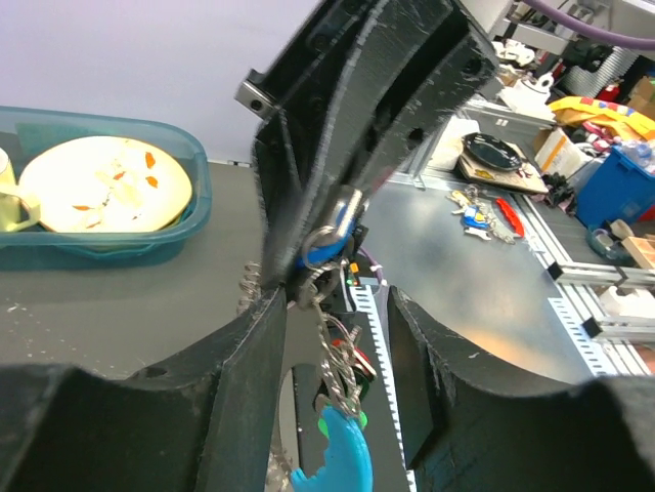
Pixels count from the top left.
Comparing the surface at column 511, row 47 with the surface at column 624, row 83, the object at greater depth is the surface at column 624, row 83.
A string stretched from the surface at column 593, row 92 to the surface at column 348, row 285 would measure 4218 mm.
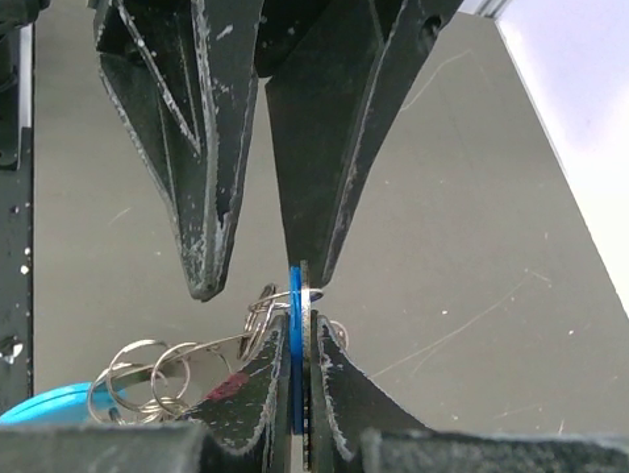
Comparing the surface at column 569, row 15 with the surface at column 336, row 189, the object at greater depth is the surface at column 569, row 15.
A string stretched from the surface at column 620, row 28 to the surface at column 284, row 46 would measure 754 mm.
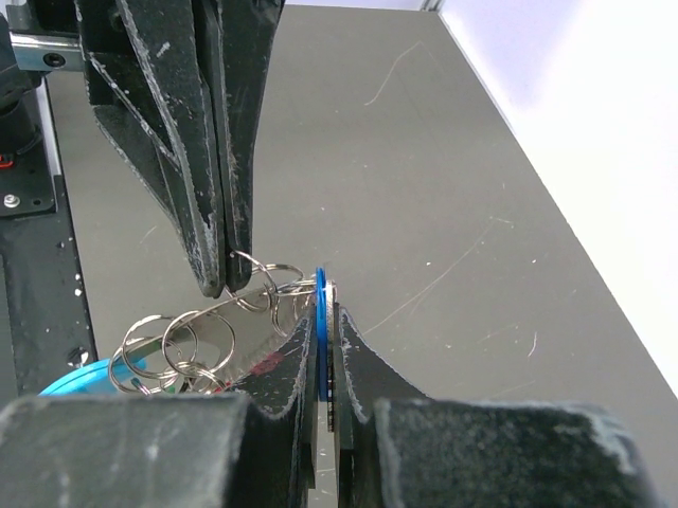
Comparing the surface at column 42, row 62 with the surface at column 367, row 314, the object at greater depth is the surface at column 367, row 314.
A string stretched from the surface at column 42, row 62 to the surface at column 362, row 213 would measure 454 mm.
